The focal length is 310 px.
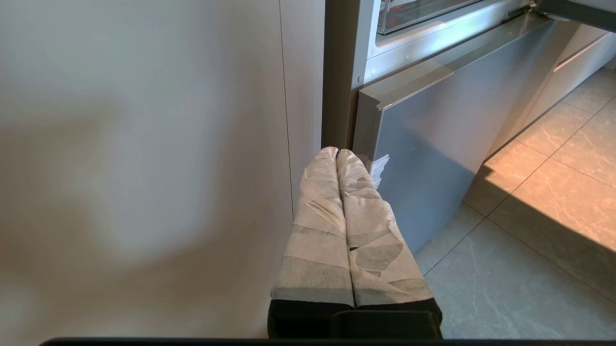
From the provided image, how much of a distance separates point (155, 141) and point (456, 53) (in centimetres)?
51.7

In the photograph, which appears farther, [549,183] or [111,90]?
[549,183]

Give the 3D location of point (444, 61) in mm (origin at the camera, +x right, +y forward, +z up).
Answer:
(241, 540, 195)

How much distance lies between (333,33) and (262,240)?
14.68 inches

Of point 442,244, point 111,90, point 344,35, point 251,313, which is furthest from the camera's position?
point 442,244

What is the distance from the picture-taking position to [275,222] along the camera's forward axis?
1.931 ft

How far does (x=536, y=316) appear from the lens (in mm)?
1011

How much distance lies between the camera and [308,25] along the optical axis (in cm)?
38.0

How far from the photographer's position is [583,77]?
1.751 metres

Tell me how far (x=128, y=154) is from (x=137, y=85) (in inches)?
3.10

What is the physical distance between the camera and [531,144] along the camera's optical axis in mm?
1559

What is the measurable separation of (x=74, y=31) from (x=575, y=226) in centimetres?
163.1

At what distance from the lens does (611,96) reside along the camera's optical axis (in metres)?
1.811

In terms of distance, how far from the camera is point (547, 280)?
1.094 meters

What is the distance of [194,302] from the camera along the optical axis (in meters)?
0.580

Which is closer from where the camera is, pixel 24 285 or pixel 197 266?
pixel 24 285

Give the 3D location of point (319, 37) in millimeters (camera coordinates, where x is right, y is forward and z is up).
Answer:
(20, 401, 174)

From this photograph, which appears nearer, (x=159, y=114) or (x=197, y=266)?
(x=159, y=114)

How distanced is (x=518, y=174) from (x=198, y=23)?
156.2cm

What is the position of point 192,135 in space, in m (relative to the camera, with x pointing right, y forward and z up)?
(-0.130, 0.371, 0.046)

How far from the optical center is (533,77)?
3.636ft

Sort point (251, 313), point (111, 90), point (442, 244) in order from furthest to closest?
point (442, 244) → point (251, 313) → point (111, 90)

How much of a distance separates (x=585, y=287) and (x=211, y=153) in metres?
1.346
